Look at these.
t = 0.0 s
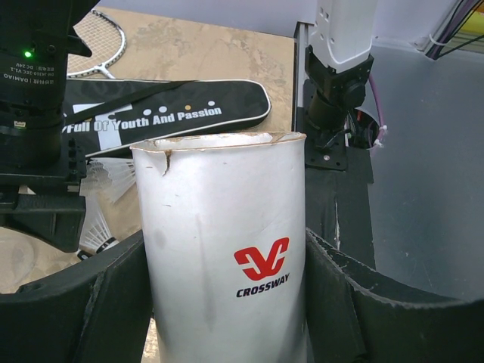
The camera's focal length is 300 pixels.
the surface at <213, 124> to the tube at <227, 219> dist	38.0 cm
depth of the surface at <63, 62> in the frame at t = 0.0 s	20.5 cm
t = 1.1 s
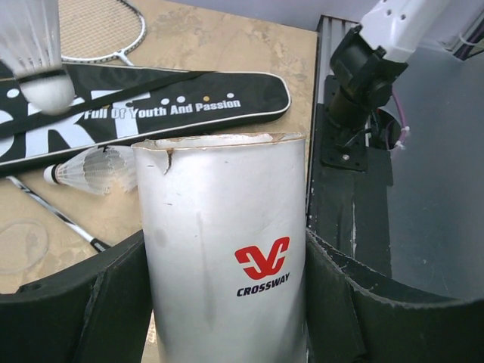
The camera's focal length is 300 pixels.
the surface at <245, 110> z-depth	45.3 cm
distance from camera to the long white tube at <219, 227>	8.7 cm
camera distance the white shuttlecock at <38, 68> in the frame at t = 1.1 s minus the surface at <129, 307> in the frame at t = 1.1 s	5.7 cm
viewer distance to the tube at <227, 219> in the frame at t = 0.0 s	8.7 cm
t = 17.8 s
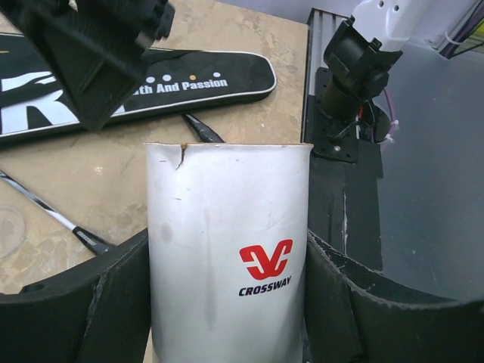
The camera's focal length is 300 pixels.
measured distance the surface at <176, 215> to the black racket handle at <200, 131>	33.6 cm
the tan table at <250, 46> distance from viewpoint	55.4 cm
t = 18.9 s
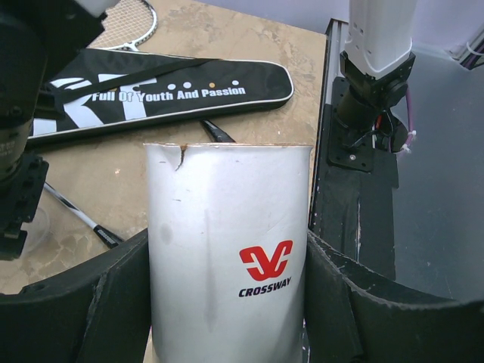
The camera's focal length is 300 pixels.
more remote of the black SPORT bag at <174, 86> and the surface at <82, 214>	the black SPORT bag at <174, 86>
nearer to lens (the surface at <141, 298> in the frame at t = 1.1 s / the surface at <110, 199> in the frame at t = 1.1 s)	the surface at <141, 298> in the frame at t = 1.1 s
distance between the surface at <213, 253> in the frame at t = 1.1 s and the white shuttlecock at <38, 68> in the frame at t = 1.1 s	15.3 cm
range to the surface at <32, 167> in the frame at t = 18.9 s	26.5 cm
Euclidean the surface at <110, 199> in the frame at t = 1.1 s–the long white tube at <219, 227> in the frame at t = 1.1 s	34.9 cm
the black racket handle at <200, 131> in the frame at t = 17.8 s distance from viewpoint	41.4 cm
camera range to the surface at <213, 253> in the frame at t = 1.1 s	8.9 cm
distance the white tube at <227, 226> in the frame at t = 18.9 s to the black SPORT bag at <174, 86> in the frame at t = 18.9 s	41.8 cm
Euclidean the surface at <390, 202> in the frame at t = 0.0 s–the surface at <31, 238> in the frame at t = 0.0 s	49.4 cm
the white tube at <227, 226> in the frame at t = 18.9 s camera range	8.8 cm
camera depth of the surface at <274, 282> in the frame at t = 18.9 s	9.6 cm
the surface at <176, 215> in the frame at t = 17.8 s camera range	9.1 cm
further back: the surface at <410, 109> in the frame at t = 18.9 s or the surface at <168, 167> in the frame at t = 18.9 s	the surface at <410, 109> in the frame at t = 18.9 s
